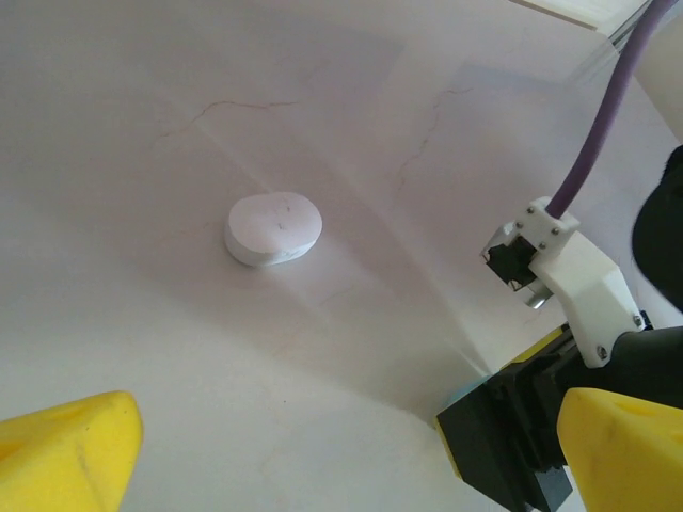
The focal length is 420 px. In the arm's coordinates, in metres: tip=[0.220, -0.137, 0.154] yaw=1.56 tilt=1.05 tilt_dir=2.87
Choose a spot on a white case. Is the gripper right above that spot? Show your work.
White case: pixel (273, 227)
Going straight down, the gripper lands at: (228, 464)
Gap right in the picture ≈ 0.004 m
Gap up in the picture ≈ 0.123 m
Picture right, in the arm's axes = (cos(yaw), sin(yaw)) = (cos(1.56), sin(1.56)) = (0.011, 1.000)
Picture up, in the arm's axes = (-sin(yaw), cos(yaw)) = (-1.000, 0.011)
Move = gap right × picture right + gap up × picture up = 0.004 × (0.011, 1.000) + 0.123 × (-1.000, 0.011) = (-0.123, 0.005) m
Goal = tip + move = (0.220, -0.137) + (-0.123, 0.005) = (0.097, -0.132) m
Distance to move = √((-0.123)² + 0.005²) = 0.123 m
Lined up (within 0.02 m)? 0.123 ≥ 0.02, so no
